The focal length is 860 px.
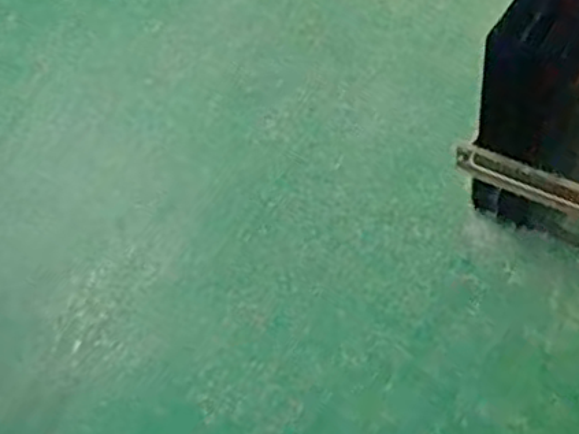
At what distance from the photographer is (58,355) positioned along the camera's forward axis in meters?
1.847

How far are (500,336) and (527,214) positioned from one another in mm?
269

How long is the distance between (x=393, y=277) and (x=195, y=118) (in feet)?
2.288

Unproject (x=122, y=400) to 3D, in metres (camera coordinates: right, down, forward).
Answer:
(-0.322, 0.353, 1.781)

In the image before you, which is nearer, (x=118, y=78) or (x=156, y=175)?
(x=156, y=175)

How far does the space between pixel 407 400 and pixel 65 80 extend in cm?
126.6

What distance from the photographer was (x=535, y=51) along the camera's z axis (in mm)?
1787

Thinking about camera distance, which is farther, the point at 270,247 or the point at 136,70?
the point at 136,70

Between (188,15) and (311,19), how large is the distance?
36.5 cm

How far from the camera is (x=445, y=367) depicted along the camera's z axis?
1.724 metres

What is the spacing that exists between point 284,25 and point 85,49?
55.3 centimetres

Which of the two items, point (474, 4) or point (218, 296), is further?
point (474, 4)

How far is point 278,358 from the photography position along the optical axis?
177.6 centimetres

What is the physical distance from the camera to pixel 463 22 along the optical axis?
2254 mm

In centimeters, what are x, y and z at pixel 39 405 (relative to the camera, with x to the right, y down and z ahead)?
(-48.7, 36.4, 180.4)

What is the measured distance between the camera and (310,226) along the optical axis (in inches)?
77.39

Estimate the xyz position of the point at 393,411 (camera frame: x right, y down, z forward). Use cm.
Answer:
(20.3, 36.9, 169.5)

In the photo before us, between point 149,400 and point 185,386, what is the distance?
0.072 m

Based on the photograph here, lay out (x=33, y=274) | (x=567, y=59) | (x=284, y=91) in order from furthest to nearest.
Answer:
1. (x=284, y=91)
2. (x=33, y=274)
3. (x=567, y=59)

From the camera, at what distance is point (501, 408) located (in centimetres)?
167.4

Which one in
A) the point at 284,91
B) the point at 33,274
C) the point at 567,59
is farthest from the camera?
the point at 284,91

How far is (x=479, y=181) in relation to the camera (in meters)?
1.849

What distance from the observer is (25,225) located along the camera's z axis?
2074 mm
